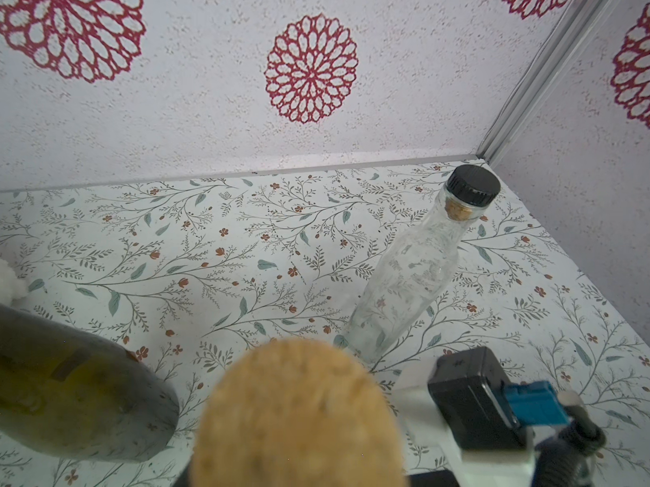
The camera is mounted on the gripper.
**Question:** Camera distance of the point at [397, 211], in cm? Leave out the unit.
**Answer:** 54.3

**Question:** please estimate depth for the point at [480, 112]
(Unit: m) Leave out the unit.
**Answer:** 0.667

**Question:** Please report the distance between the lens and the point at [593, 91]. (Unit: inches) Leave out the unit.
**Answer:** 20.7

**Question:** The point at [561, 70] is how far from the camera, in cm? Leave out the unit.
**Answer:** 55.9

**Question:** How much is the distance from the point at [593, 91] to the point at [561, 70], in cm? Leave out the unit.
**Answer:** 6.9

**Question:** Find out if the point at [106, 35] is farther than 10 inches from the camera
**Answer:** Yes.

